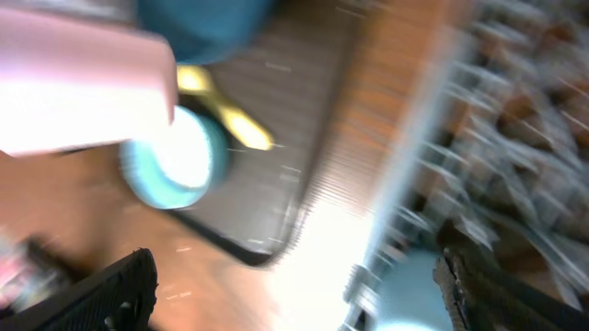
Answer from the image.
Which sideways direction, as seen in the image, moves the gripper away from the light blue cup at [160, 192]? Return JSON.
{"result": "right"}
Is the gripper positioned left of the yellow spoon at [195, 82]? Return JSON.
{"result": false}
As seen in the frame, should the yellow spoon at [195, 82] be carried up or down to reach the light blue cup at [160, 192]? Return JSON.
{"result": "down"}
